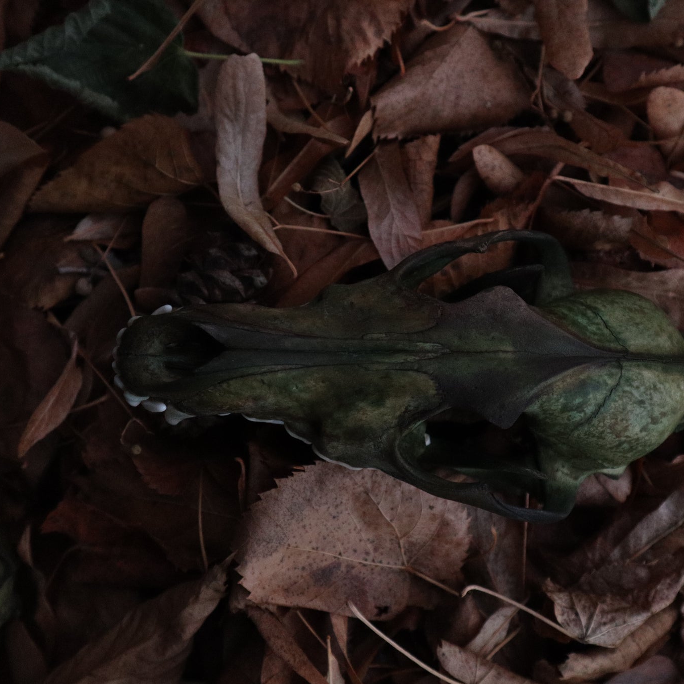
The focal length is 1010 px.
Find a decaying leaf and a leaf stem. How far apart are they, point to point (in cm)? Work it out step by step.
Decaying leaf: at (350, 543), depth ≈ 24.6 cm
Leaf stem: at (229, 56), depth ≈ 24.7 cm
Offset across the image ≈ 12.3 cm
Depth offset = 24.7 - 24.6 = 0.1 cm
Distance = √(offset across the image² + depth offset²) = √(12.3² + 0.1²) = 12.3 cm
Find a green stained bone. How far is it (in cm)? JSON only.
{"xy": [447, 365], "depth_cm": 21.3}
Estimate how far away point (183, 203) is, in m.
0.257
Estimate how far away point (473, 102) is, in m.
0.258
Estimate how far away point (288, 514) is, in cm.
23.8
